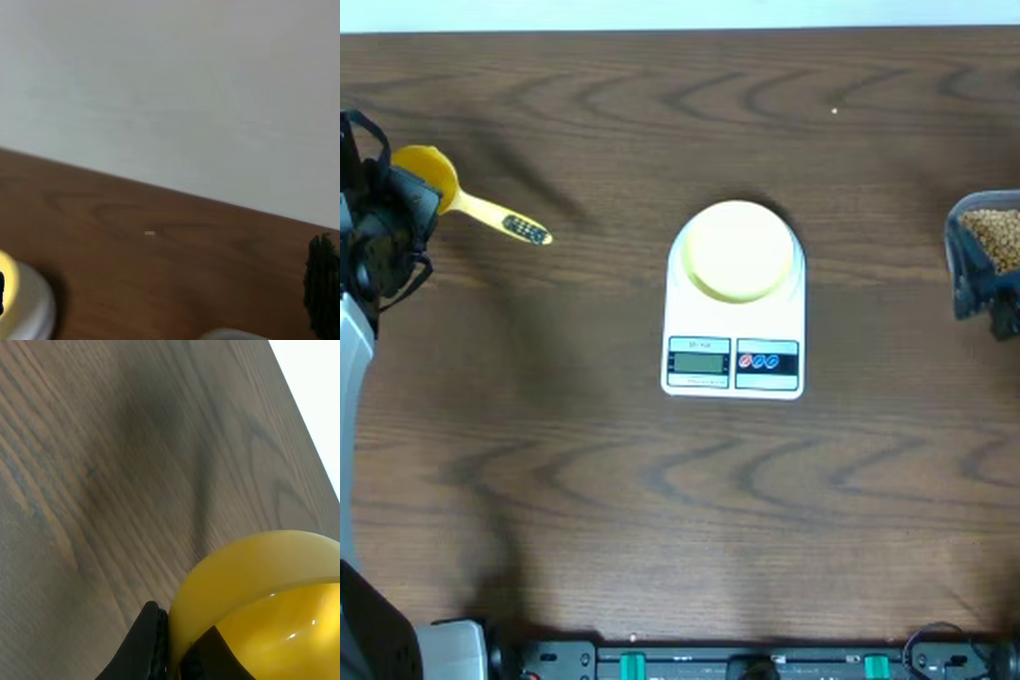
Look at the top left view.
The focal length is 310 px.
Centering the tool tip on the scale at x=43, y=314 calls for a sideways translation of 4.4 in to the left.
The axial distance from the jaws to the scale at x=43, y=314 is 6.2 in.
